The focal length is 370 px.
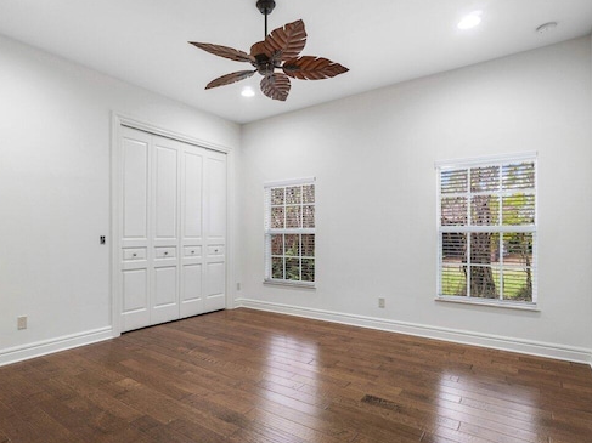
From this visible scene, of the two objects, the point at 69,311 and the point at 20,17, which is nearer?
the point at 20,17

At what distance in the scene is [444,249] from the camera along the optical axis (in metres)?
4.11

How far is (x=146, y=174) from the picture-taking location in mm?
4310

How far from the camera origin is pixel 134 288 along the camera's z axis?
4.14 metres

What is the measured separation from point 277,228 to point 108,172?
2431 mm

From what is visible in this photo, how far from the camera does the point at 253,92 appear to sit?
4.44 metres

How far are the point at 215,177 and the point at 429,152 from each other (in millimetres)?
2900

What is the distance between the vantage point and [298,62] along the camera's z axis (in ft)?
8.33

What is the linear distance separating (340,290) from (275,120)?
2613mm

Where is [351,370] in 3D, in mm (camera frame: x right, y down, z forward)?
(448, 1232, 3061)

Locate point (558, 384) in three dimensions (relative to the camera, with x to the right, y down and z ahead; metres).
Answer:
(1.96, 1.23, 2.94)

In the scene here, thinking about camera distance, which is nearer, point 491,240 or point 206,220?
point 491,240

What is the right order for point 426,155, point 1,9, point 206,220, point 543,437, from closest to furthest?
point 543,437, point 1,9, point 426,155, point 206,220

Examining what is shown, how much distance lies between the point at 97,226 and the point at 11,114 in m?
1.29

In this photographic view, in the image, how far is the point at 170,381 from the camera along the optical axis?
2.74 m

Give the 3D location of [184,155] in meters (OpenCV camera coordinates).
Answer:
(-1.52, -0.89, 4.82)

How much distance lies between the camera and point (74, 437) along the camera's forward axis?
193 centimetres

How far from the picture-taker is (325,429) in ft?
6.98

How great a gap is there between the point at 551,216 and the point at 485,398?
1.90 m

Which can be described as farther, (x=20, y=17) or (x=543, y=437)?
(x=20, y=17)

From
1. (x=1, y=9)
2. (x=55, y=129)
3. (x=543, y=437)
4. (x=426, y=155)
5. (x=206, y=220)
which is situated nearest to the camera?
(x=543, y=437)

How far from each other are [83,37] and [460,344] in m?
4.70

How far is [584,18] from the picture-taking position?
10.5 feet
